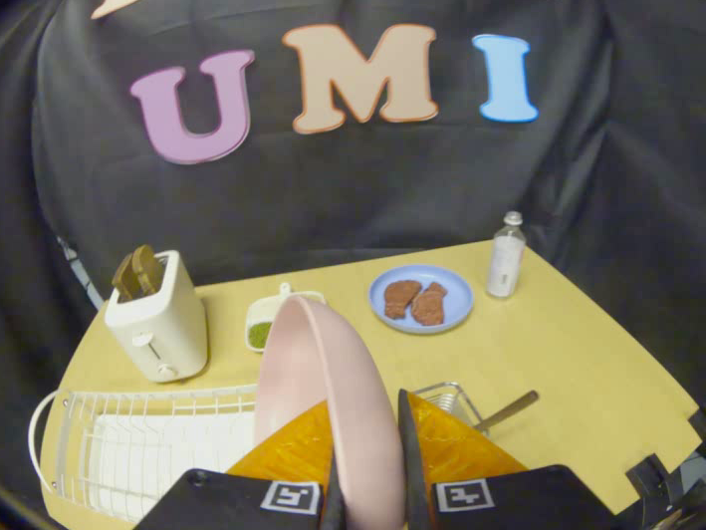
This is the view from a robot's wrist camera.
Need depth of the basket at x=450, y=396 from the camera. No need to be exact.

Looks like 0.36 m.

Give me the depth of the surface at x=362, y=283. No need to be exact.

Around 0.73 m.

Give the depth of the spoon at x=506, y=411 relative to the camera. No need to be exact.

0.26 m, roughly.

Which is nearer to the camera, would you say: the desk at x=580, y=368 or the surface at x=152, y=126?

The desk at x=580, y=368 is in front.

